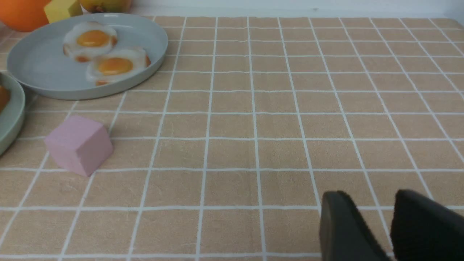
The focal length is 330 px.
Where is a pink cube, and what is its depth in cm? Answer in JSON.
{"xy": [78, 143], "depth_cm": 26.6}
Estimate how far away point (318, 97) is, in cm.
37.2
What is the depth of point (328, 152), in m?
0.310
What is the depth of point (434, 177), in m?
0.292
